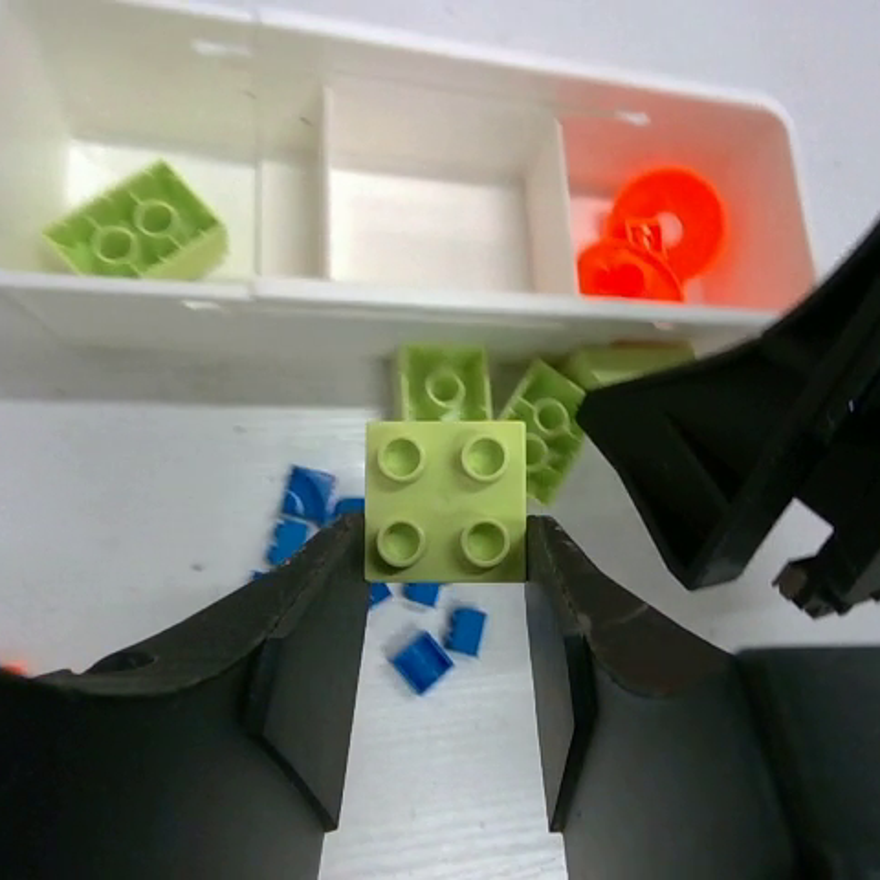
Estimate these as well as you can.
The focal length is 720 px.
### Could a parallel gripper set to 2 centimeters close around the square green lego near (442, 481)?
a. Yes b. No
b.

### Need depth of the square green brick near (442, 380) from the camera.
a. 25.7 centimeters b. 17.7 centimeters c. 54.1 centimeters d. 37.3 centimeters
a.

### So how far is the square green lego near (442, 481) from the lime green brick near (545, 402)?
a. 7.5 centimeters b. 4.4 centimeters c. 13.0 centimeters
c.

### For this photo, is the lime green brick near (545, 402) or the square green lego near (442, 481) closer to the camera?
a. the lime green brick b. the square green lego
b.

